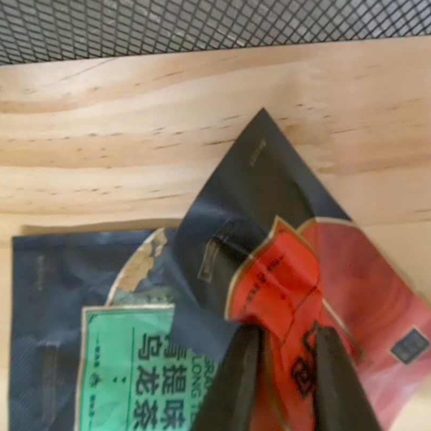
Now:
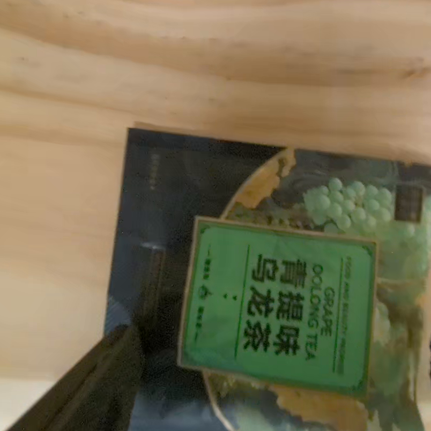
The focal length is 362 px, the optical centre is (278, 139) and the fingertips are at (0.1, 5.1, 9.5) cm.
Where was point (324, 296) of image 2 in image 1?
[205, 363]
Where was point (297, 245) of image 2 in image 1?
[176, 318]
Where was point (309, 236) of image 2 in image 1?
[186, 308]
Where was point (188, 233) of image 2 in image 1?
[78, 325]
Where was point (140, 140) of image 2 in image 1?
[24, 245]
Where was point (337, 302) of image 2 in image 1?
[217, 367]
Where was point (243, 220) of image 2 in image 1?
[125, 303]
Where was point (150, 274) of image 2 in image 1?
[46, 370]
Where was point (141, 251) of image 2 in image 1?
[36, 349]
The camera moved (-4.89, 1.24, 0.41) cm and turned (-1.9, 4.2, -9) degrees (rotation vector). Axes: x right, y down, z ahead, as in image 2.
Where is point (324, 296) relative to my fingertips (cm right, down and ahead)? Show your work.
Same point in image 1: (205, 363)
Lens distortion: small
Corrected for the turn = (205, 363) rotated by (1.9, -4.2, 9) degrees = (145, 335)
Disparity in x = 145 - 324 = -179 px
Pixels from centre = 145 - 278 = -133 px
Depth = (focal length × move right - pixels from centre × move ahead) / disparity = (362 × (-4.89) - (-133) × 0.41) / (-179) = (-1770.18 - (-54.53)) / (-179) = -1715.65 / (-179) = 9.6 cm
Right of the camera ≈ 1.2 cm
Down from the camera ≈ 3.9 cm
Offset = (right, down, depth) - fingertips = (1.2, 3.9, 9.6) - (0.1, 5.1, 9.5) = (1.1, -1.2, 0.1) cm
Is that point where the fingertips would close? maybe
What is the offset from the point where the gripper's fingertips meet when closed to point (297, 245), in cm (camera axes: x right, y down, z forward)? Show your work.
Same point in image 1: (176, 318)
Lens distortion: small
Corrected for the turn = (176, 318) rotated by (1.9, -4.2, 9) degrees = (122, 288)
Disparity in x = 122 - 297 = -175 px
Pixels from centre = 122 - 278 = -156 px
Depth = (focal length × move right - pixels from centre × move ahead) / disparity = (362 × (-4.89) - (-156) × 0.41) / (-175) = (-1770.18 - (-63.96)) / (-175) = -1706.22 / (-175) = 9.7 cm
Right of the camera ≈ 0.5 cm
Down from the camera ≈ 2.7 cm
Offset = (right, down, depth) - fingertips = (0.5, 2.7, 9.7) - (0.1, 5.1, 9.5) = (0.4, -2.4, 0.2) cm
Is that point where the fingertips would close? no
